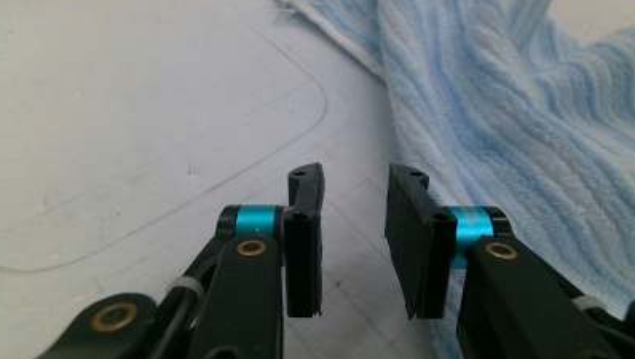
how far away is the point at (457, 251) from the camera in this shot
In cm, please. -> 7.5 cm
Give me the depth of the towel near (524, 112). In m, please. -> 0.139 m
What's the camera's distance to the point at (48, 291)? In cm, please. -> 10.4 cm
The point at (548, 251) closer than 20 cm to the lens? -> yes
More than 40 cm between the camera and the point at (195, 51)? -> no
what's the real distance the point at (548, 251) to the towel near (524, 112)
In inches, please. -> 2.3 in
